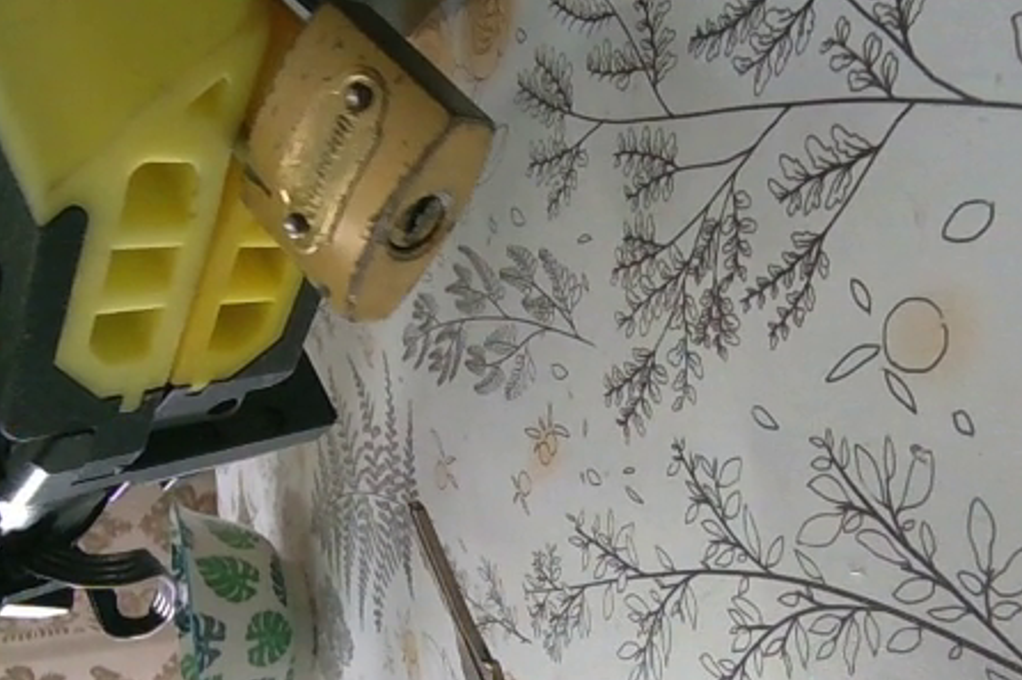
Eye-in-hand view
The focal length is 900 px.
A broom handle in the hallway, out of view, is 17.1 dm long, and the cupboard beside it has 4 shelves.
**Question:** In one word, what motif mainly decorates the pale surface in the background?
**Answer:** Leaves

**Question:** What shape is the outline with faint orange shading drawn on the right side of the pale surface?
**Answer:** It is roughly a circle.

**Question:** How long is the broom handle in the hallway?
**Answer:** 17.1 dm

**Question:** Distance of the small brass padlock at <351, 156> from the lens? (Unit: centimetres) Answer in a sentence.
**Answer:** It's 10.3 cm away.

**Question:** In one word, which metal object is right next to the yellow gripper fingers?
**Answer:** Padlock

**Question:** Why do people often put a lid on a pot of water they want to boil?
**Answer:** The lid traps heat, so the water boils sooner.

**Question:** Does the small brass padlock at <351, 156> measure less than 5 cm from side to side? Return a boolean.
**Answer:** True

